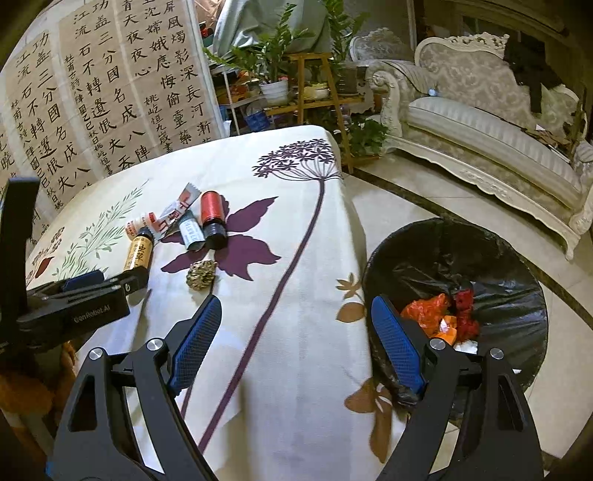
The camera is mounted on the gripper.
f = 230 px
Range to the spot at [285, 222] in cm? Maybe 20.6 cm.
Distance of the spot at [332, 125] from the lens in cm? The depth is 124.7 cm.
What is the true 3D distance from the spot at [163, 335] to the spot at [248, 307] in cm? Roughly 7.3 cm in a straight line.
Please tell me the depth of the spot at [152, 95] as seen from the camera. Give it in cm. I'd estimate 68.5 cm.
